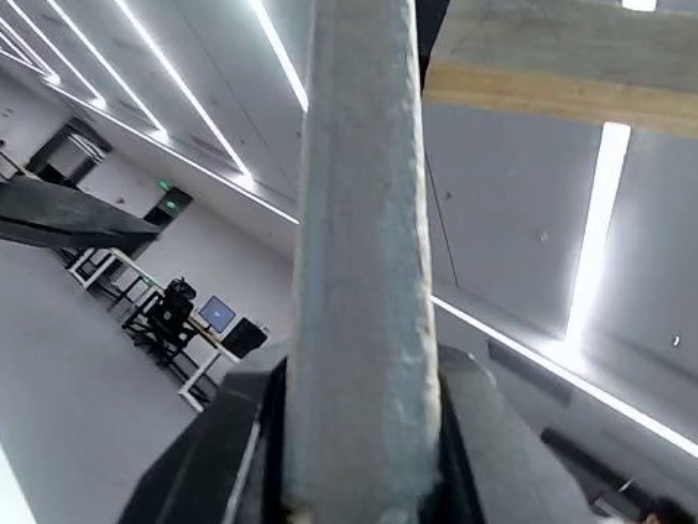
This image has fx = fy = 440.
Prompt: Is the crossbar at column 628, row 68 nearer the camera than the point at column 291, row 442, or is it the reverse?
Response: the point at column 291, row 442

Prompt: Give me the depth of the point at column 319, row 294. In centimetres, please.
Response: about 6.9 centimetres

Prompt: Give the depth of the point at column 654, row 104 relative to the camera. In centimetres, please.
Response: about 15.7 centimetres

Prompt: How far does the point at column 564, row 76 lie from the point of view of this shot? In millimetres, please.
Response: about 159 millimetres

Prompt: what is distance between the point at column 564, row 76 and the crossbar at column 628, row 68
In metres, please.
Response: about 0.021 metres

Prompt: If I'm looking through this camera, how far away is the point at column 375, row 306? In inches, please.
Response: about 2.7 inches

